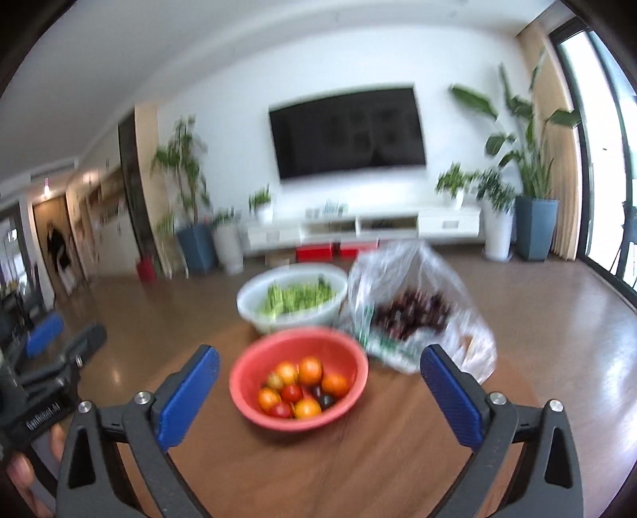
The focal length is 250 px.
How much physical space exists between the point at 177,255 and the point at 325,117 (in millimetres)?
2260

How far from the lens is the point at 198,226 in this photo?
7.396ft

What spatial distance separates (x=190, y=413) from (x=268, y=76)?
269.1 cm

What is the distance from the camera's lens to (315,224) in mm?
2240

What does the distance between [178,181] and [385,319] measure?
2734 mm

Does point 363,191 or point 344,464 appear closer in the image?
point 344,464

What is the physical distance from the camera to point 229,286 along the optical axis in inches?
80.94

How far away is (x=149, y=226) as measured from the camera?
99.35 inches

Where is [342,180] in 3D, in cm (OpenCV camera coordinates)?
(21.4, -87.1, 209.6)

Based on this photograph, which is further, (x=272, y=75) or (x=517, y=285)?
(x=272, y=75)

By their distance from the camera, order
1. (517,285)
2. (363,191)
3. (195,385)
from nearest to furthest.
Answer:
(195,385) < (517,285) < (363,191)

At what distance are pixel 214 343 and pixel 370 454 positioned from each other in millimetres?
406

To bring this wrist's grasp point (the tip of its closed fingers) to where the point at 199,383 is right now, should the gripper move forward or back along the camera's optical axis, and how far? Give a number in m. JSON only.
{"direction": "back", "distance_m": 0.042}

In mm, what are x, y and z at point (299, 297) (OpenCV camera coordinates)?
(-43, 43, 513)

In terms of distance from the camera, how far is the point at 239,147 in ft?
7.06

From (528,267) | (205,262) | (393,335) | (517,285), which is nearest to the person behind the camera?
(393,335)

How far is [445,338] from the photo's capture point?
348 mm

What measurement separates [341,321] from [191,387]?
0.37 m

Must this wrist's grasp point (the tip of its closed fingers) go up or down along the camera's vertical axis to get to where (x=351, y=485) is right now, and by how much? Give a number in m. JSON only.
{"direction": "down", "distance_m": 0.198}

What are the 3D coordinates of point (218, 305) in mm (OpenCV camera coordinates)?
(-770, 218, 1748)

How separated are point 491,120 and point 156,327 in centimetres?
332.3

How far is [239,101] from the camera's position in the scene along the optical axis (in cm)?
194.9

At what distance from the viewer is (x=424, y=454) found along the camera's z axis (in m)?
0.21

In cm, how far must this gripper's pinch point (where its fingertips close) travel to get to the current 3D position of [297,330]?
29.2

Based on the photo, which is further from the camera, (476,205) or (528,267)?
(476,205)

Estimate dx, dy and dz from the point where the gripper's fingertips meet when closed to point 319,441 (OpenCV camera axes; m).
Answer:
(-0.001, 0.175, 0.134)

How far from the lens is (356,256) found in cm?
210.6
